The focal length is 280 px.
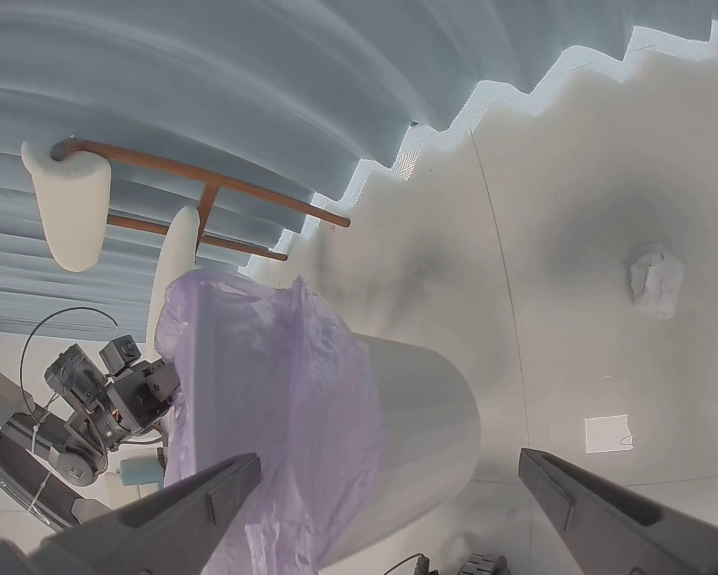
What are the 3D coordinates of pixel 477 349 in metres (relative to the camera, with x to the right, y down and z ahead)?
(0.218, 0.112, 0.481)

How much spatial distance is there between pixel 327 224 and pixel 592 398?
32.33 inches

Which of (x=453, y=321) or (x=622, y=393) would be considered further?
(x=453, y=321)

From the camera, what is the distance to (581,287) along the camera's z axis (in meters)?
0.366

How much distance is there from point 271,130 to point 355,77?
229 millimetres

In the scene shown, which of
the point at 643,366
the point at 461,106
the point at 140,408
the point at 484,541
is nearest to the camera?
the point at 140,408

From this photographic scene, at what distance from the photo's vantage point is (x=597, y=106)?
365mm

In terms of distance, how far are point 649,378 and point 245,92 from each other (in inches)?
36.35

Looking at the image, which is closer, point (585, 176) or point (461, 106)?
point (585, 176)

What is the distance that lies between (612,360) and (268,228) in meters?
0.995

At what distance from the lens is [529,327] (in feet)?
1.373

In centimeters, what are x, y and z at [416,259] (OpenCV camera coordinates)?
(12.7, -6.5, 62.1)

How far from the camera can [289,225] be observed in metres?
0.900

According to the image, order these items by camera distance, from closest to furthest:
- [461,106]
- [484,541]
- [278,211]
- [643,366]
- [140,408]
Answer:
[140,408] → [643,366] → [484,541] → [461,106] → [278,211]

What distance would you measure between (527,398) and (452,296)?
0.240 meters

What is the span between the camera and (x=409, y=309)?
61.2 centimetres

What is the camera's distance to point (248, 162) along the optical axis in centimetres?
67.1

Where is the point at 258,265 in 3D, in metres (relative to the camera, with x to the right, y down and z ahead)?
(-0.450, -0.103, 1.241)

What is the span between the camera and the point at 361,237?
770 millimetres

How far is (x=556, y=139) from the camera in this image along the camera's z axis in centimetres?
42.2

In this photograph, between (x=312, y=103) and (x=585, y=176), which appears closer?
(x=585, y=176)

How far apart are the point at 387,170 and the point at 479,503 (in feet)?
2.651

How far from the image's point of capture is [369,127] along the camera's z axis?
0.601 metres
